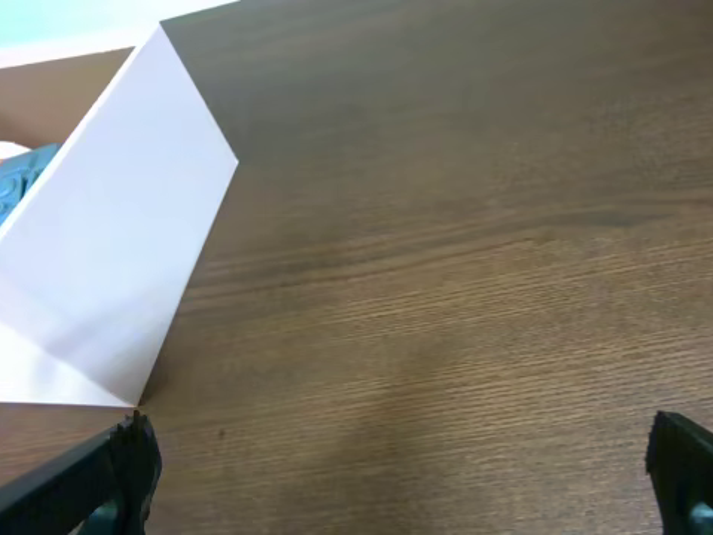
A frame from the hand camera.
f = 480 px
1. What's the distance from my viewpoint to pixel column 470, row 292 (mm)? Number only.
243
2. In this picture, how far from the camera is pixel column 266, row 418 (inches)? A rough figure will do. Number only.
9
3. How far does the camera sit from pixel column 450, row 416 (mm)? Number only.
207
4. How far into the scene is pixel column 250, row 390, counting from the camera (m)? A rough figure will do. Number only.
0.24
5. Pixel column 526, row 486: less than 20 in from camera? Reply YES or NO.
YES
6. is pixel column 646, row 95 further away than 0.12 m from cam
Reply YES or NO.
YES
